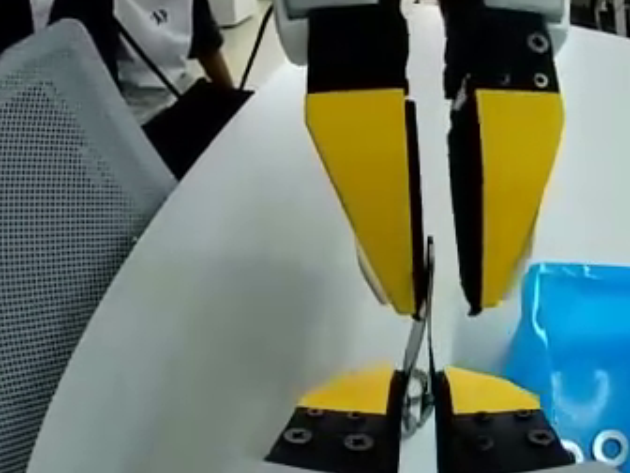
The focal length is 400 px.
- between the spot at column 554, row 122 and the spot at column 195, row 171 which is further from camera
- the spot at column 195, row 171
- the depth at the spot at column 347, row 196? Answer in inches.
- 3.0 in
- how far is the spot at column 392, row 126 from the spot at column 195, row 171 in real life
Answer in inches.
- 10.4 in
- What distance separates the spot at column 362, row 434 from the camera? Answer in inches.
- 3.0 in
- From this vantage point, how far off is the spot at column 392, row 126? Answer in inches.
- 2.9 in
- From the camera, how far is the spot at column 300, row 38? Answer in inches.
- 3.3 in
